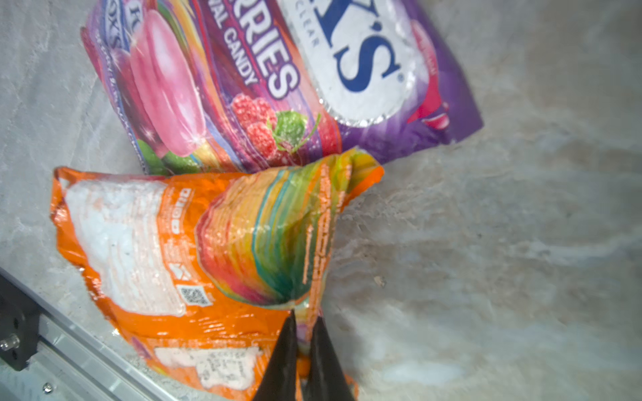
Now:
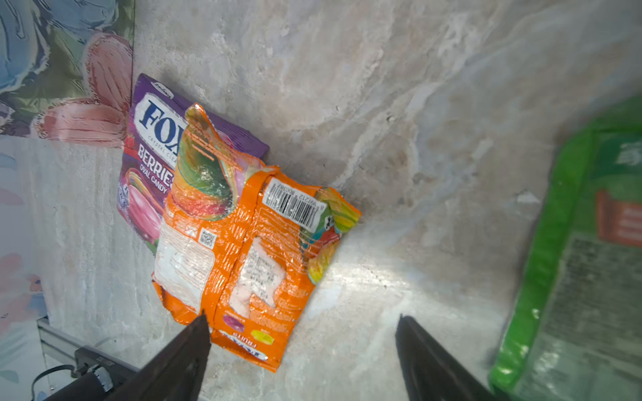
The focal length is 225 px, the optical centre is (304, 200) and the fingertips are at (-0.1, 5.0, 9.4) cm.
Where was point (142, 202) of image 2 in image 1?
[175, 68]
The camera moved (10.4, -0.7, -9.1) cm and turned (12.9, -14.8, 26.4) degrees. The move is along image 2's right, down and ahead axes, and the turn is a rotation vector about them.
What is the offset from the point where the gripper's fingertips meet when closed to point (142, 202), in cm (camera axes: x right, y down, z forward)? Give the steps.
Match in image 1: (175, 68)
Lens distortion: small
Corrected for the turn = (175, 68) rotated by (-12.9, 14.8, -26.4) degrees = (222, 183)
Disparity in x = 222 - 142 = 80 px
Pixels from centre = 222 - 304 = -82 px
Depth = (focal length · move right - pixels from centre · move ahead) / disparity = (225 · 10.4 - (-82) · (-9.1)) / 80 = (2340 - 746.2) / 80 = 1593.8 / 80 = 19.9 cm
Right of the camera = (x - centre x) · depth / focal length = (142 - 304) · 19.9 / 225 = -14.3 cm
Down from the camera = (y - centre y) · depth / focal length = (202 - 200) · 19.9 / 225 = 0.2 cm
From the fingertips = (right, down, depth) - fingertips = (-14.3, 0.2, 19.9) - (-0.1, 5.0, 9.4) = (-14.2, -4.8, 10.5) cm
Between the fingers? no
